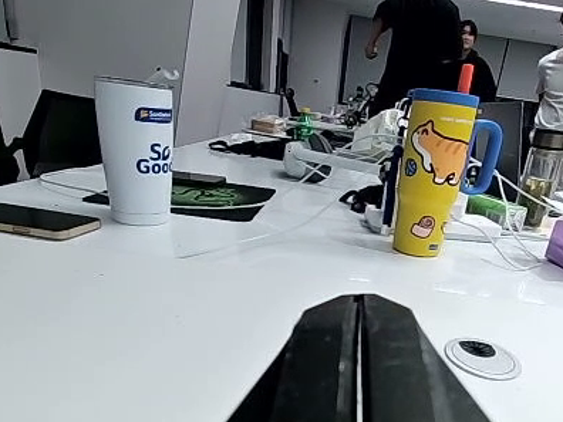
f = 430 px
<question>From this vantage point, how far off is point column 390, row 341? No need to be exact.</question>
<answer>I'd say 7cm.</answer>
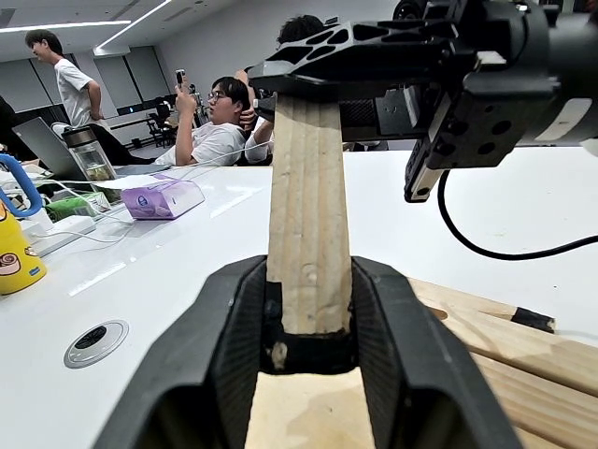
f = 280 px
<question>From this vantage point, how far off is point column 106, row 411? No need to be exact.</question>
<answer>I'd say 21cm.</answer>
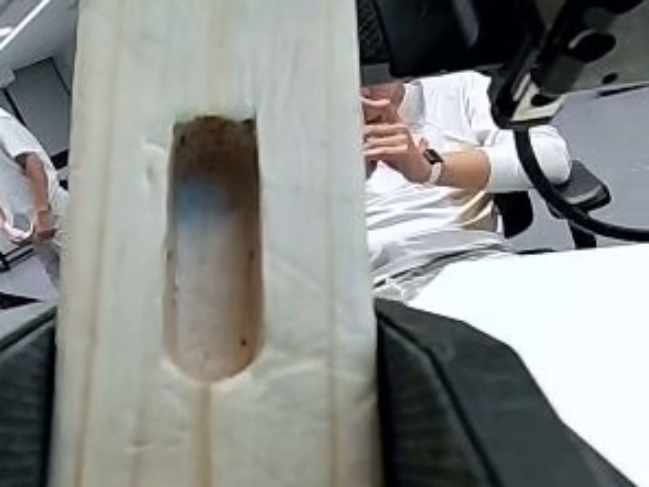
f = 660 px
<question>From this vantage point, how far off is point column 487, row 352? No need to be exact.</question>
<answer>I'd say 7cm.</answer>
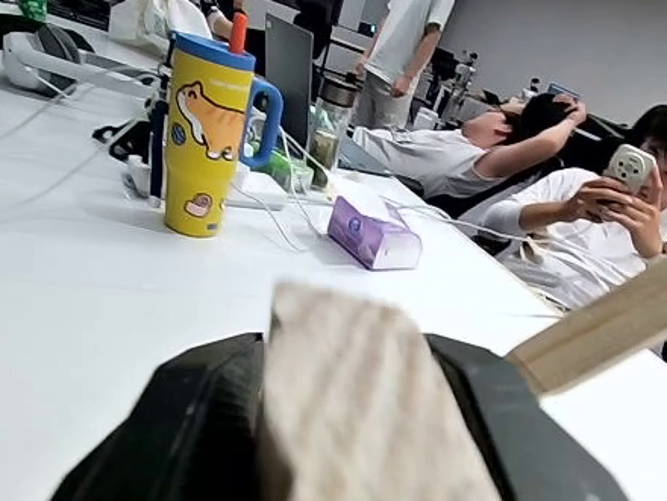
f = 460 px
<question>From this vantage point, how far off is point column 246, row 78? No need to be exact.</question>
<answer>I'd say 53cm.</answer>
